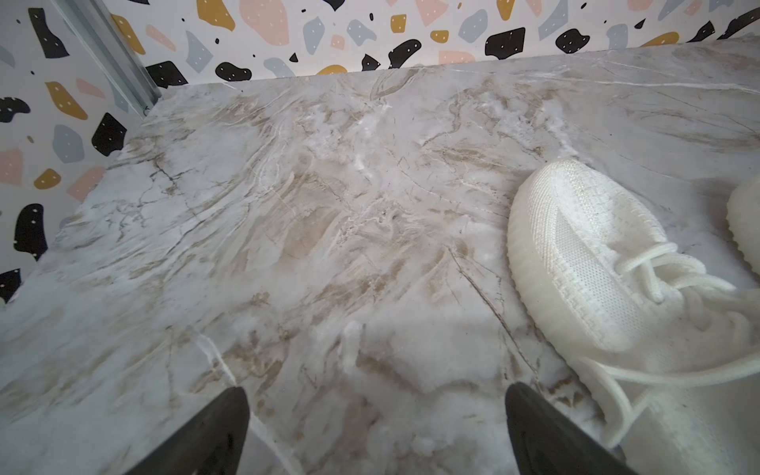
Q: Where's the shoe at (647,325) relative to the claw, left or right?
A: right
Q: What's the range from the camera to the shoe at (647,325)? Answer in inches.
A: approx. 4.8 in
